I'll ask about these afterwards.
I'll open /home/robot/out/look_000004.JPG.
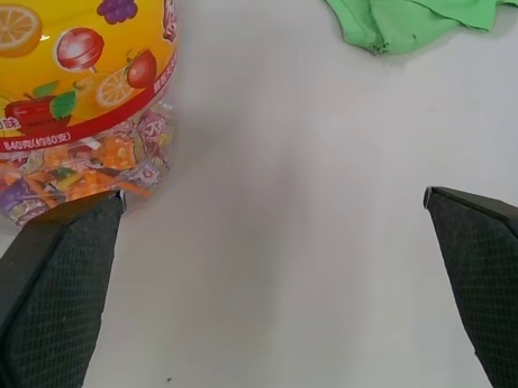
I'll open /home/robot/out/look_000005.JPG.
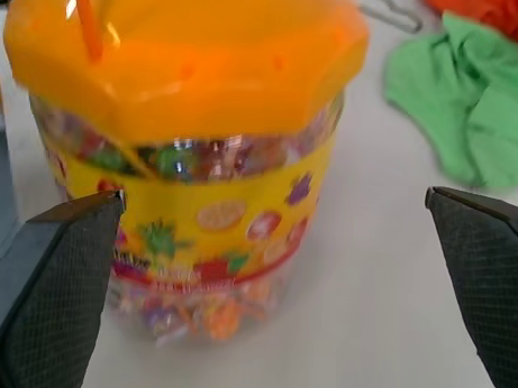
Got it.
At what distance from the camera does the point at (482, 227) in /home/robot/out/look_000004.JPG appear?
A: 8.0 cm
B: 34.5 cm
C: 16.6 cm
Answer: A
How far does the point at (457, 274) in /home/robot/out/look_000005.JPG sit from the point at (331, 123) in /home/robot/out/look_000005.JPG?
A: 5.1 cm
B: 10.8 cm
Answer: B
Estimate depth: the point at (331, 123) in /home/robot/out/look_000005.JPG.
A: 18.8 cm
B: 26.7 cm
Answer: A
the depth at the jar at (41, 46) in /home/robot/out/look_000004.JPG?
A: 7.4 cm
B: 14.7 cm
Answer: B
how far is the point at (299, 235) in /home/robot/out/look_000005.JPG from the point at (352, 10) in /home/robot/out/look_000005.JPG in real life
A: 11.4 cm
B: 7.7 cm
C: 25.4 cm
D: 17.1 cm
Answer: A
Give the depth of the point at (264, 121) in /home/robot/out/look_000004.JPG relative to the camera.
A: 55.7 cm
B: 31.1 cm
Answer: B
